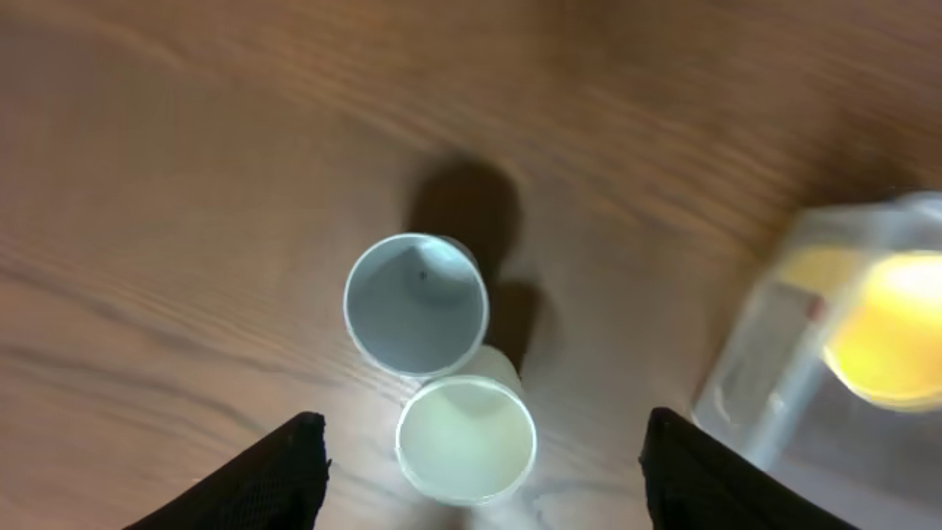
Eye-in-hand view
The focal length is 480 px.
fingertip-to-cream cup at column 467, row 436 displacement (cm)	left 0.5; down 16.5; forward 16.0
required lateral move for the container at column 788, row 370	right
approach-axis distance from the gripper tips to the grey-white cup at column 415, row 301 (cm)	21.9
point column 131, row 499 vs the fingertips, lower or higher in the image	lower
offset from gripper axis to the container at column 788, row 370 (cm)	right 15.2; down 7.4
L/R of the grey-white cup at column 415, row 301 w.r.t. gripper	left
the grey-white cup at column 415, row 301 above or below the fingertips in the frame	above
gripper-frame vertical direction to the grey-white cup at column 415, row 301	down
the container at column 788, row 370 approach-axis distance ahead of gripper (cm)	11.3
